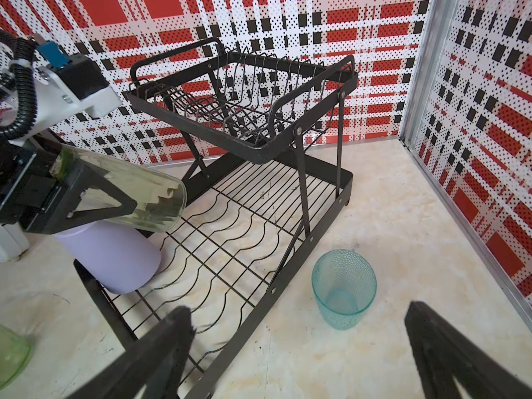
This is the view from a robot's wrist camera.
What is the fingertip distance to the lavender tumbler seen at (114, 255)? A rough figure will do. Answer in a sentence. From the fingertips, the distance to the lavender tumbler seen at (114, 255) comes to 14 in.
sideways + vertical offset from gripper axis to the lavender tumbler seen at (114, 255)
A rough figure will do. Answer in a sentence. To center the lavender tumbler seen at (114, 255) on the tool axis, the gripper moves 10 in left and 5 in down.
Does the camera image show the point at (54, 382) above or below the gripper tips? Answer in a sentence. In the camera image, the point at (54, 382) is below the gripper tips.
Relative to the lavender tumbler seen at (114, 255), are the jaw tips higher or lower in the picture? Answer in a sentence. In the picture, the jaw tips appear lower than the lavender tumbler seen at (114, 255).
